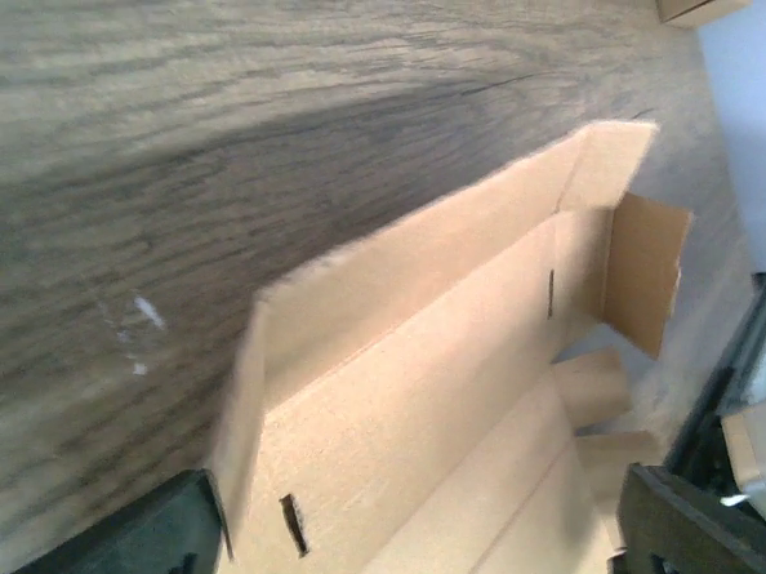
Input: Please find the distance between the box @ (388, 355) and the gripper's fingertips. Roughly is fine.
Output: 4 inches.
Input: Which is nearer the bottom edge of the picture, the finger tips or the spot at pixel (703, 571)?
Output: The spot at pixel (703, 571).
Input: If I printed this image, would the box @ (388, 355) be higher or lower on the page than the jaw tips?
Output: Higher.
